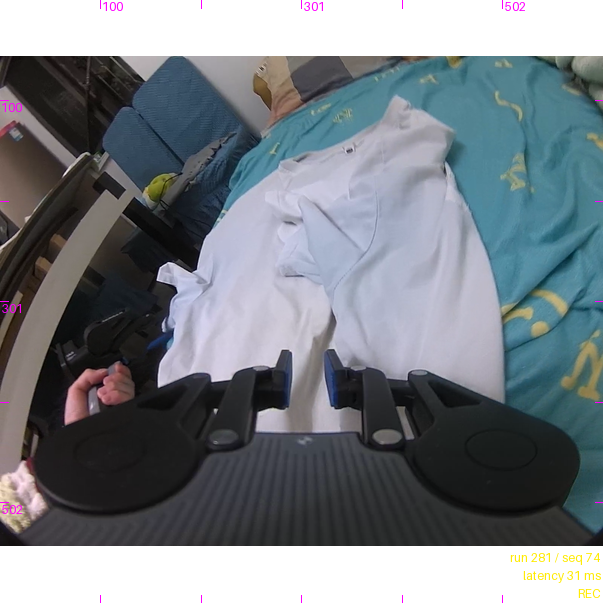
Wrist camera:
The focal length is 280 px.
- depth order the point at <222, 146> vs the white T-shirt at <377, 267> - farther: point at <222, 146>
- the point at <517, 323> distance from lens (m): 0.141
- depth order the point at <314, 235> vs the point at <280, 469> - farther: point at <314, 235>
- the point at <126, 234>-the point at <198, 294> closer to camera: point at <198, 294>
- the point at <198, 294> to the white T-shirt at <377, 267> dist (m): 0.275
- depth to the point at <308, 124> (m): 0.583
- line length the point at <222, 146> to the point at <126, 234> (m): 0.739
